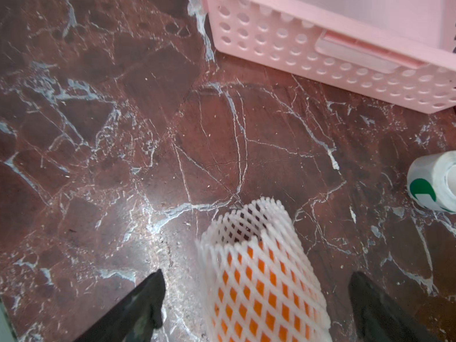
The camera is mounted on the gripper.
Query: In this photo, which edge of the short white tape roll at (447, 183) faces toward the small round orange at (255, 306): right or left?
Result: left
Query: If a tool sits on the left side of the short white tape roll at (447, 183) in the camera's view and pushes it sideways, will the short white tape roll at (447, 183) move away from the gripper?
Result: yes
Query: To get the small round orange at (255, 306) sharp after focusing on the short white tape roll at (447, 183), would the focus have to move farther out?
Result: no
Query: Would it be correct to say the small round orange at (255, 306) sits farther from the lens than the short white tape roll at (447, 183)?
Result: no
